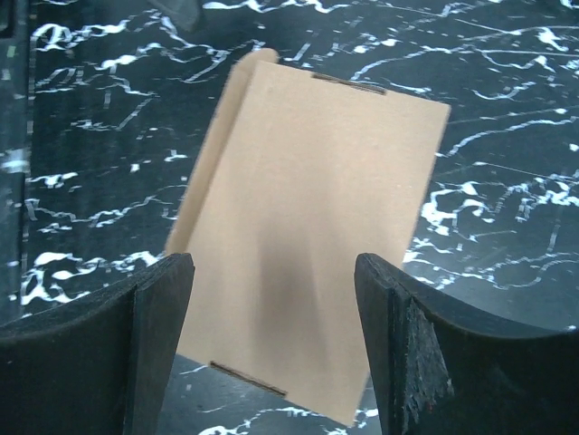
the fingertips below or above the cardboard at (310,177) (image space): Below.
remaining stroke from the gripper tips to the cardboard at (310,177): 82 millimeters.
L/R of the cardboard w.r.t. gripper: Right.
